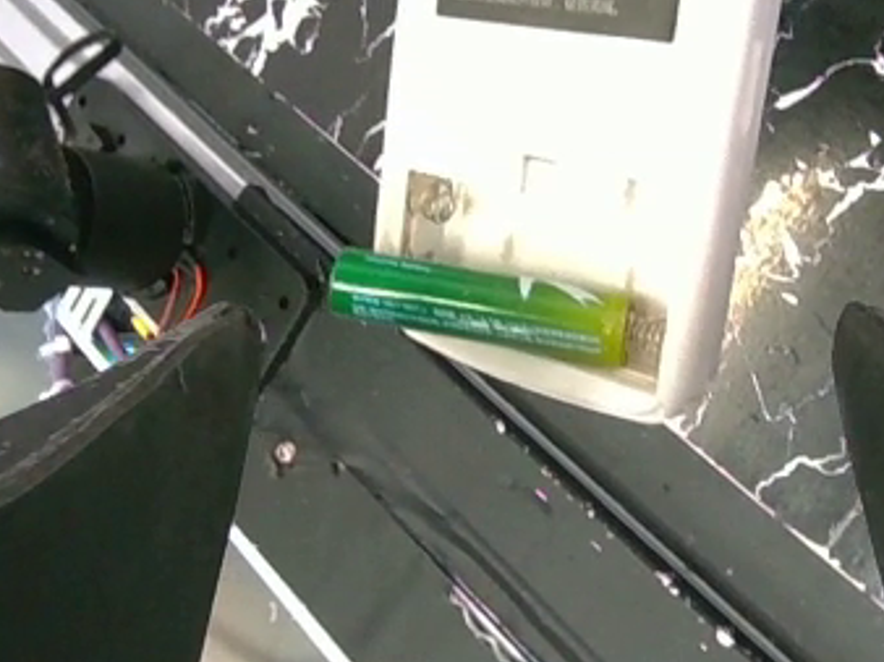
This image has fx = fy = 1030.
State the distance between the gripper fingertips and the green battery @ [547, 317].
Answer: 0.5 in
